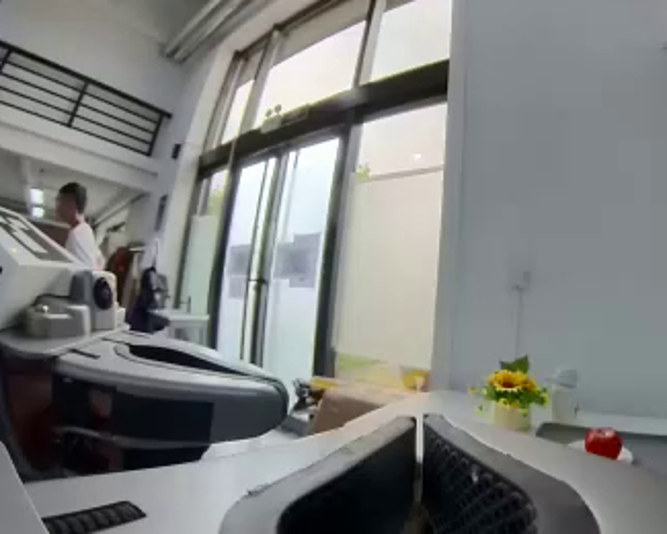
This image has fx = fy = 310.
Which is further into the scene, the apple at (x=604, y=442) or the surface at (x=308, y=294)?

I'd go with the surface at (x=308, y=294).

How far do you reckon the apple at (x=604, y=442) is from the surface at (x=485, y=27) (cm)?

They're about 200.1 cm apart.

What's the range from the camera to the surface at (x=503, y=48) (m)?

It's about 1.261 m away.

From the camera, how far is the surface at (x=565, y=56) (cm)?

It's 103.0 cm away.

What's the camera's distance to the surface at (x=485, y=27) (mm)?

Estimated at 1353 mm.

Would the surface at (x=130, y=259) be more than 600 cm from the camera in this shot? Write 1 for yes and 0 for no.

0

